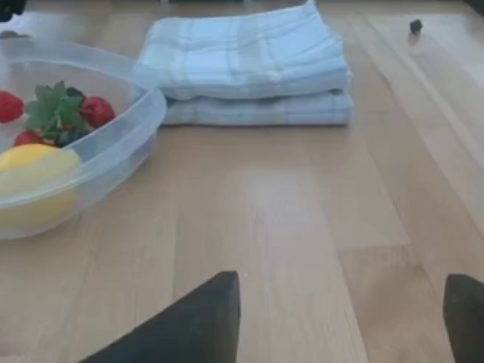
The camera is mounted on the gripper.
Question: Does dragging the yellow lemon at pixel x=28, y=178 leftward take it away from the middle of the image?
Answer: yes

Question: If a wipe transition reveals the image starting from the right edge, is the gripper revealed after or before the yellow lemon at pixel x=28, y=178?
Answer: before

